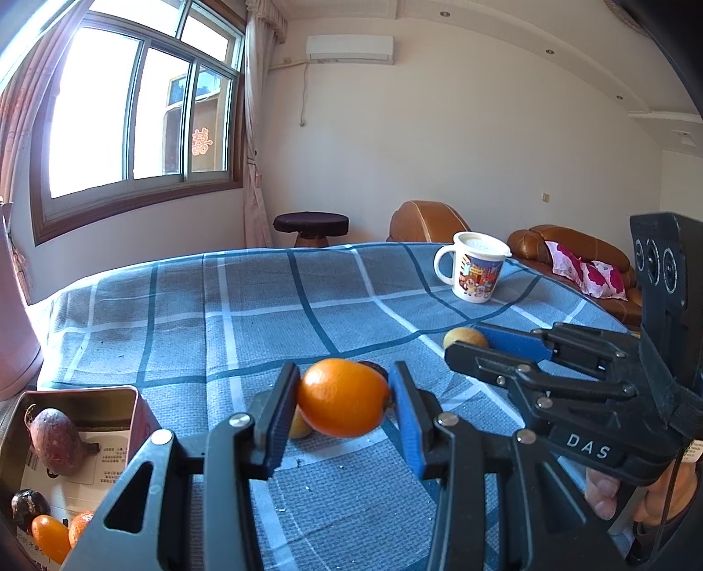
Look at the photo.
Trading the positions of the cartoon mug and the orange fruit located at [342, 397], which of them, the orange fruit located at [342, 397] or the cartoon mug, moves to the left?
the cartoon mug
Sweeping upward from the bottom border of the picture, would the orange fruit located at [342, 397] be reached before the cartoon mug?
yes
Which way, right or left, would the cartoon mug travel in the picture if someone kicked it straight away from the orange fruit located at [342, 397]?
right
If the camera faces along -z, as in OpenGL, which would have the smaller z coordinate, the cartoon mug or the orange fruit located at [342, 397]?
the cartoon mug
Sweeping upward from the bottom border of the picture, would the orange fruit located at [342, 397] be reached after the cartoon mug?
no
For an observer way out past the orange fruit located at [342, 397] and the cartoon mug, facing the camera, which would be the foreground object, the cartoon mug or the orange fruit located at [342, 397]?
the cartoon mug
